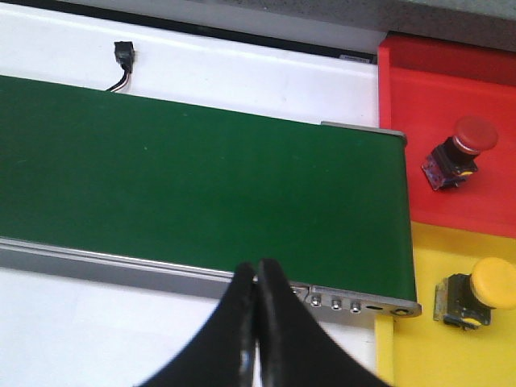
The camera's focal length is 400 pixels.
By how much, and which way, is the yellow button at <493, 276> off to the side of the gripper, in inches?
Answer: Should be 6.6 inches right.
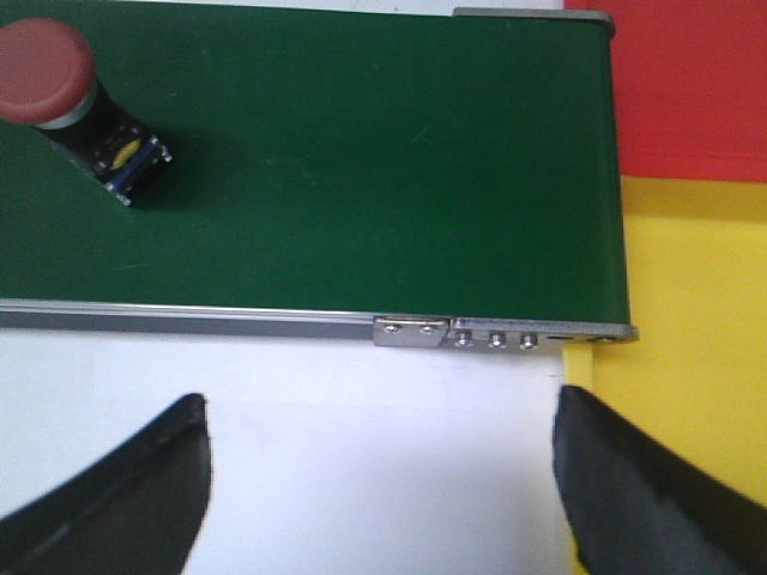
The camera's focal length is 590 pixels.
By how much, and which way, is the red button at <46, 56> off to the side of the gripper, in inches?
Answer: Should be 4.3 inches left.
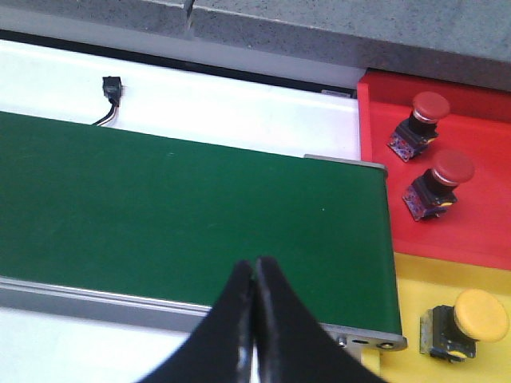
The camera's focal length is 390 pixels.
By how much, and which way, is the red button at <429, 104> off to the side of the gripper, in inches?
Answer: Should be 7.0 inches right.
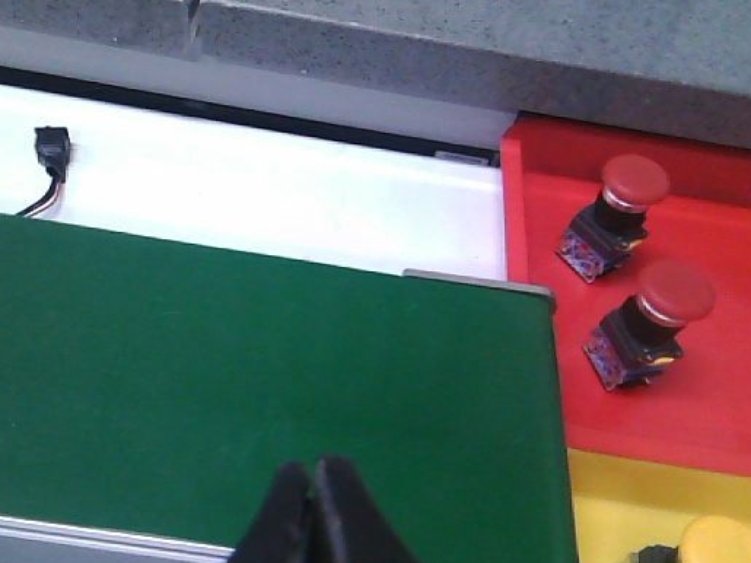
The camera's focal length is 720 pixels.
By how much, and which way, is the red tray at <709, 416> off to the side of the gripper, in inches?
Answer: Should be 8.7 inches right.
